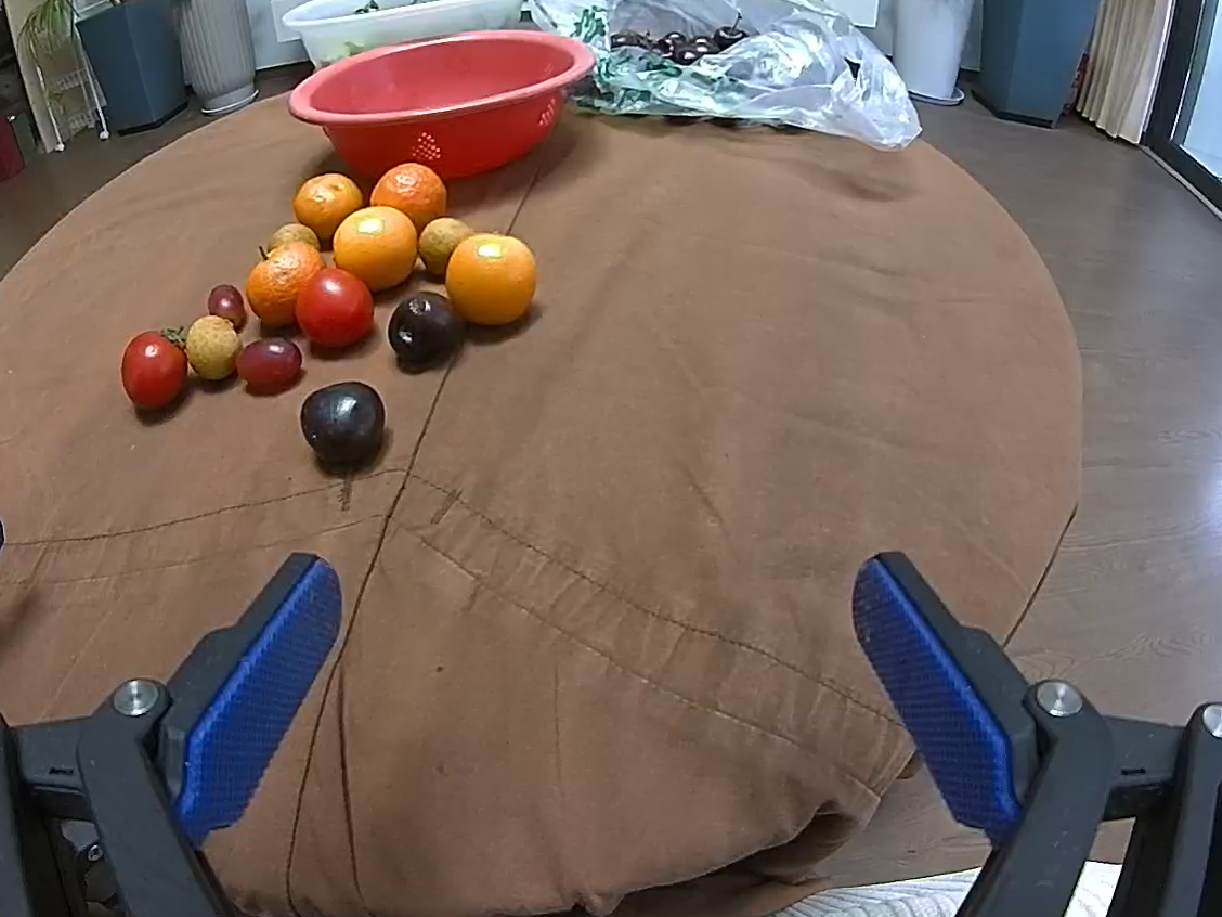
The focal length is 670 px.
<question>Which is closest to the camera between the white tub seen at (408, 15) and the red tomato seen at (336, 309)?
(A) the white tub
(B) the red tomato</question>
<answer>(B)</answer>
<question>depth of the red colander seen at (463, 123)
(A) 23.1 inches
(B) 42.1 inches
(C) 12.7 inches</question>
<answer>(C)</answer>
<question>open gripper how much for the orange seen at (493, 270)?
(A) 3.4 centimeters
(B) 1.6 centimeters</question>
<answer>(A)</answer>
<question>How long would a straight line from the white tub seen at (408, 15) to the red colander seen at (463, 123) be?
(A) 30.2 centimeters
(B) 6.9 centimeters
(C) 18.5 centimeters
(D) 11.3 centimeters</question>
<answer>(C)</answer>
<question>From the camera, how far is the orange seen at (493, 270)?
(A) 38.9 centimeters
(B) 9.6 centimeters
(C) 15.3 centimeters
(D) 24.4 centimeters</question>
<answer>(D)</answer>
